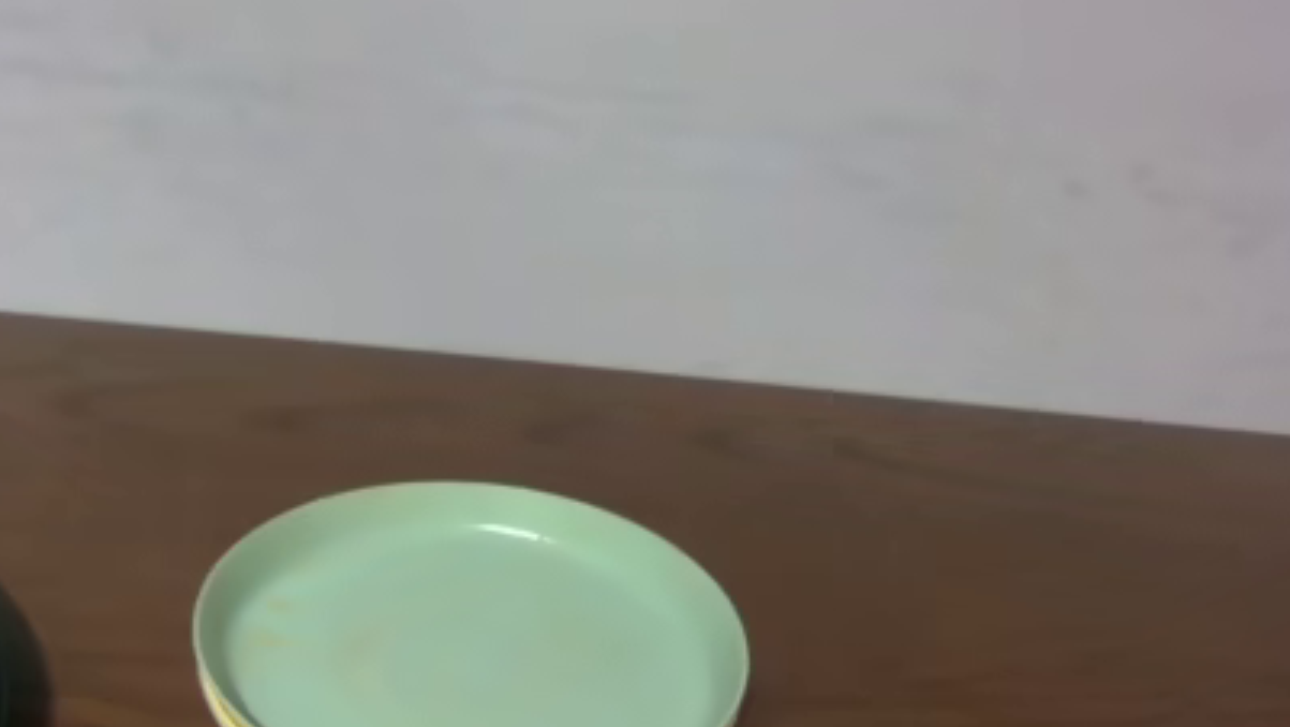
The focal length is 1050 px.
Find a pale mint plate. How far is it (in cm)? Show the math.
Position in the image: (471, 651)
Edge pixels: (201, 657), (747, 657)
Size in the image = 747 − 201 = 546 px
Real size ≈ 18.0 cm
Depth = focal length × real size / size in the image = 1050 × 18.0 / 546 = 34.6 cm
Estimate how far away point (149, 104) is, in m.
0.551
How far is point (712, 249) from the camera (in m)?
0.574
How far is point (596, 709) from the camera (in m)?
0.352
